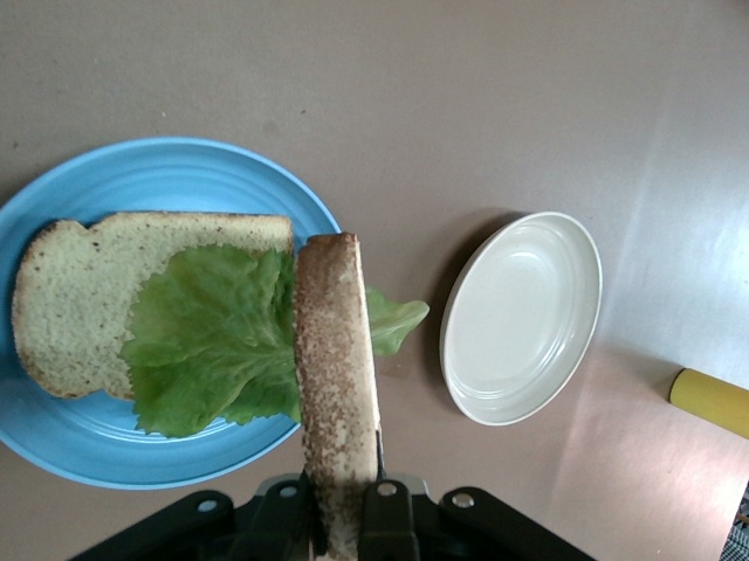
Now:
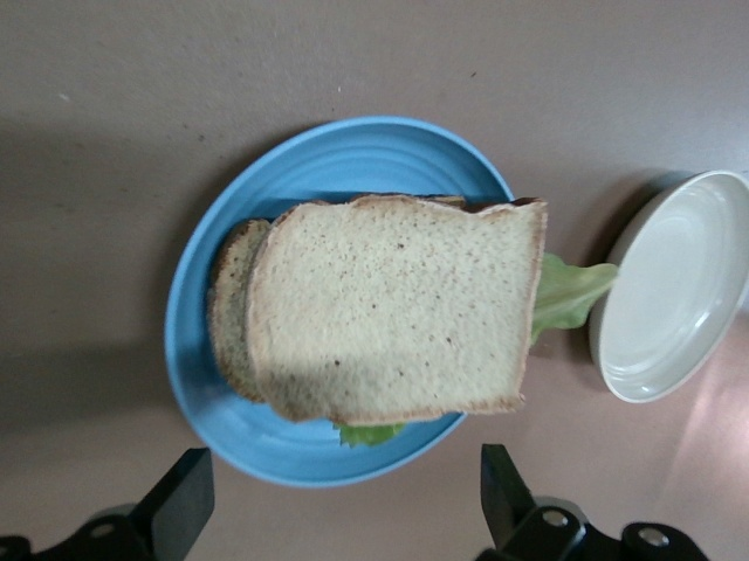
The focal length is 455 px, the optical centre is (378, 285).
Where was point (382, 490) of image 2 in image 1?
hidden
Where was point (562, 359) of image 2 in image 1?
[419, 380]
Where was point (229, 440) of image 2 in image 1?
[33, 436]
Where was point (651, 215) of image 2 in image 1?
[486, 247]
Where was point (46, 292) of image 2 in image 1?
out of view
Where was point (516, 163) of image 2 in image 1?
[352, 192]
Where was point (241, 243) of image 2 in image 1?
[49, 243]
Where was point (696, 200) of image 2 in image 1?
[539, 238]
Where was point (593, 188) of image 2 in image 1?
[436, 221]
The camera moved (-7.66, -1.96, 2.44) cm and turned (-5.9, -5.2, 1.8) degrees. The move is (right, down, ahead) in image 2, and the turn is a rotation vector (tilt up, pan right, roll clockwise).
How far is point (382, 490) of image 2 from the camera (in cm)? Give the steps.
Same point in image 1: hidden, so can't triangulate
Estimated depth ≈ 31.4 cm
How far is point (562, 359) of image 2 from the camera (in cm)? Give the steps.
Same point in image 1: (419, 380)
Lens distortion: small
Corrected for the turn = (419, 380) rotated by (5.9, 5.2, -1.8) degrees = (462, 331)
Shift in x = 462 - 562 = -100 px
Pixels from centre = 462 - 378 = 84 px
Depth = (focal length · move right - pixels from centre · move ahead) / shift = (455 · (-7.66) - 84 · 2.44) / (-100) = (-3485.3 - 204.96) / (-100) = -3690.26 / (-100) = 36.9 cm
